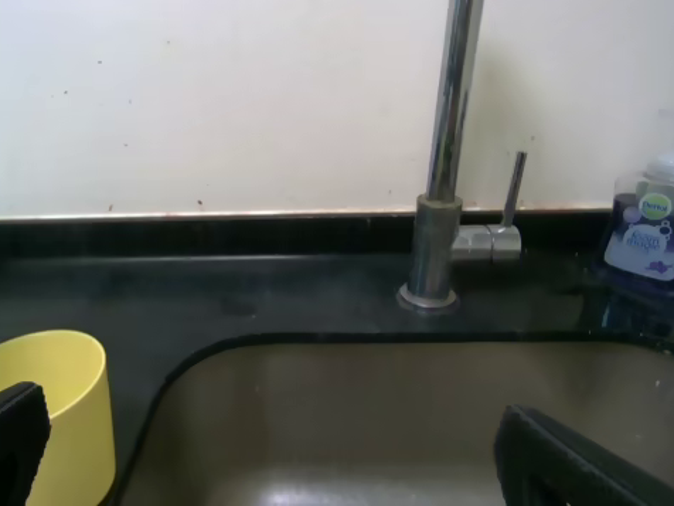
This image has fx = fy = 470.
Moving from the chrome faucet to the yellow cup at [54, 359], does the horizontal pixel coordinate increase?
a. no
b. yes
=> a
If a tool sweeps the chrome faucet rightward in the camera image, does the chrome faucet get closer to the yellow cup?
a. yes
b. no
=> b
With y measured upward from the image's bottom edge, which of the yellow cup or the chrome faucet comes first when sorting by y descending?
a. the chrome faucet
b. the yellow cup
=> a
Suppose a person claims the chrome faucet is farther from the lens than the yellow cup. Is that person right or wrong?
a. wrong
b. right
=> b
